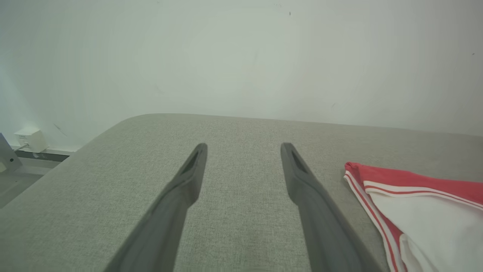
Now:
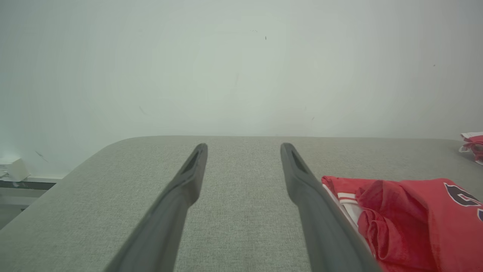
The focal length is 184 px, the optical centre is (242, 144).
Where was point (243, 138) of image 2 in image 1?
[260, 119]
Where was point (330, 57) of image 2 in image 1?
[361, 37]
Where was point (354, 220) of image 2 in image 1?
[380, 210]
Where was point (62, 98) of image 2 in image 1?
[78, 71]
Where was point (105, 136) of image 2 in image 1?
[120, 111]
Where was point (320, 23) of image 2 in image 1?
out of view
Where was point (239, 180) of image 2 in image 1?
[256, 161]
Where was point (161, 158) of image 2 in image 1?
[176, 135]
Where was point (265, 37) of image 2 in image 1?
[291, 12]
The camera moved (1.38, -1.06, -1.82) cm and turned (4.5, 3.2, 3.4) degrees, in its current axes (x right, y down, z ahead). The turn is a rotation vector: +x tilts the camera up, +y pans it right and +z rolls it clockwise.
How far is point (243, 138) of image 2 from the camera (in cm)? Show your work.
Same point in image 1: (260, 119)
Lens distortion: small
With the camera's turn undone = (260, 119) rotated by (-4.5, -3.2, -3.4) degrees = (249, 133)
Disparity in x = 249 − 243 = 6 px, too small to triangulate
Estimated depth ≈ 47.0 cm
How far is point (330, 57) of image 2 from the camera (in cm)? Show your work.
Same point in image 1: (361, 37)
Lens distortion: small
With the camera's turn undone = (361, 37) rotated by (-4.5, -3.2, -3.4) degrees = (337, 53)
Disparity in x = 337 − 330 = 7 px, too small to triangulate
Estimated depth ≈ 56.4 cm
